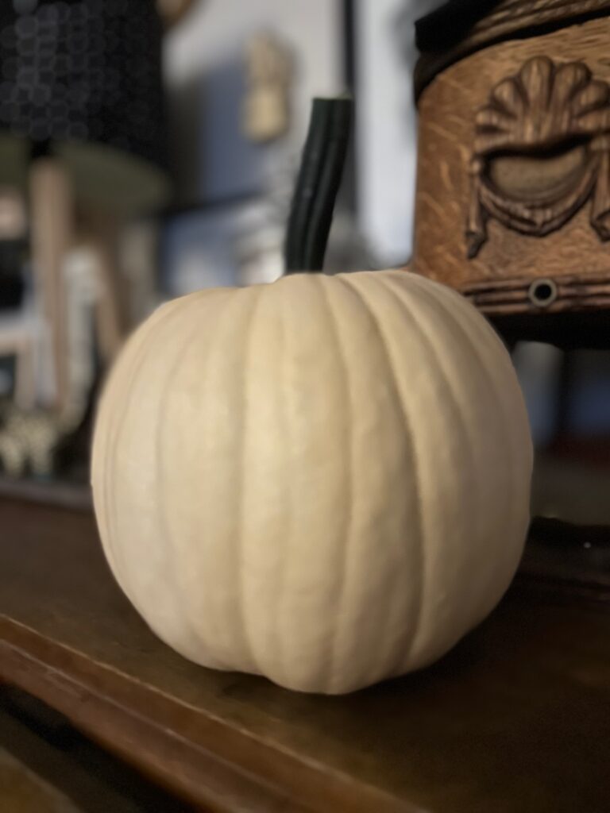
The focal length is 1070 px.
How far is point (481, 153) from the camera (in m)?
0.519
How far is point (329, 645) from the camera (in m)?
0.407
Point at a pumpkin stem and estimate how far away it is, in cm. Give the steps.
Location: (317, 183)
Opposite edges: (299, 270), (335, 99)
Apparent size = √((335 - 299)² + (270 - 99)²) = 175 px
Actual size ≈ 7.7 cm
Distance = focal length · actual size / apparent size = 1070 · 7.7 / 175 = 47.1 cm
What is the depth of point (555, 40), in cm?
49.9
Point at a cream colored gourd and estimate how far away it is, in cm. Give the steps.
Location: (314, 476)
Opposite edges: (96, 506), (529, 447)
Apparent size = √((529 - 96)² + (506 - 447)²) = 437 px
Actual size ≈ 16.7 cm
Distance = focal length · actual size / apparent size = 1070 · 16.7 / 437 = 40.9 cm
